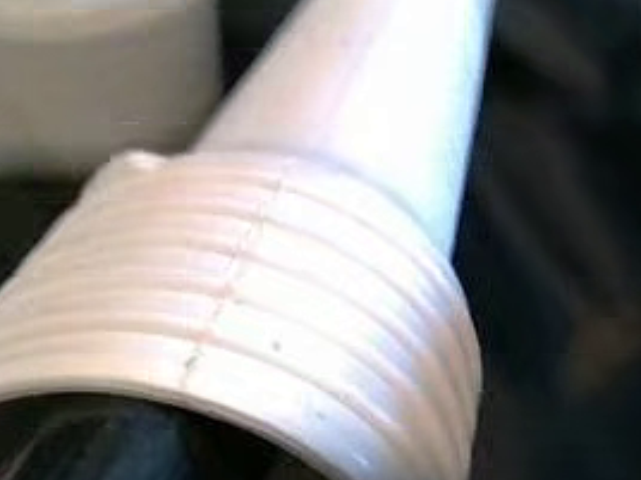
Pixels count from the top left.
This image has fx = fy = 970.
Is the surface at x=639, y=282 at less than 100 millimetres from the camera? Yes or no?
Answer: No.
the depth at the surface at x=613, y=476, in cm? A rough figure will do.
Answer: ~11 centimetres.
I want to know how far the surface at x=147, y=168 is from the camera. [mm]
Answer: ~102 millimetres.
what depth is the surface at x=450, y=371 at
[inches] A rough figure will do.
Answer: ~3 inches.
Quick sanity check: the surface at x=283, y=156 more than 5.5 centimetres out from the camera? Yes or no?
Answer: Yes.
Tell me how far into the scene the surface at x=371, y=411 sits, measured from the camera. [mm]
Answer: ~76 millimetres.
